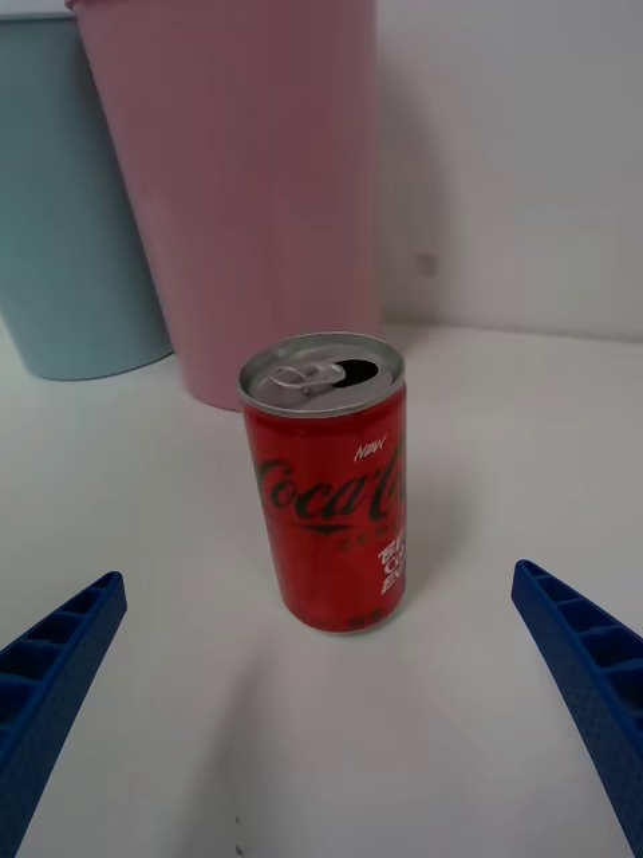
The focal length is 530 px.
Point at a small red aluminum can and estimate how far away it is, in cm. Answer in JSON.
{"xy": [328, 483], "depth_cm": 15.5}
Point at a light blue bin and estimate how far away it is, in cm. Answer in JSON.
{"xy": [67, 201], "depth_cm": 33.8}
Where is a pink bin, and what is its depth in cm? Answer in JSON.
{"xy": [233, 173], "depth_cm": 26.3}
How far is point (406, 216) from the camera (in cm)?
39.4
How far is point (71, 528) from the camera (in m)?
0.267
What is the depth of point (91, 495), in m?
0.288
